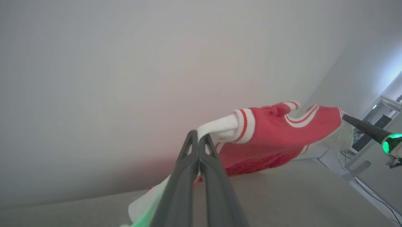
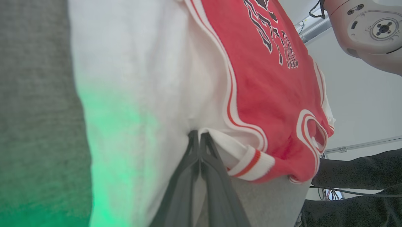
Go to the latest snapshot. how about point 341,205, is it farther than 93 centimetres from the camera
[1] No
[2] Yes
1
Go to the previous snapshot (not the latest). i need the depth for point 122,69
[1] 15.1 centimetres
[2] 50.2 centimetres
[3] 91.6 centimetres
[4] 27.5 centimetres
4
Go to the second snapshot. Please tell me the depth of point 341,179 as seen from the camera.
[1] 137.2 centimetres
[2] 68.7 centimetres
2
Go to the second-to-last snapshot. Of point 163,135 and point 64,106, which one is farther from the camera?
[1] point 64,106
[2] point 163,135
2
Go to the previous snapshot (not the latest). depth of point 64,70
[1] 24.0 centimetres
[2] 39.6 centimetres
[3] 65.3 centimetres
1
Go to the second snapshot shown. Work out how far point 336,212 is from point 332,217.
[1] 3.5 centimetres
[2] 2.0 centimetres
2
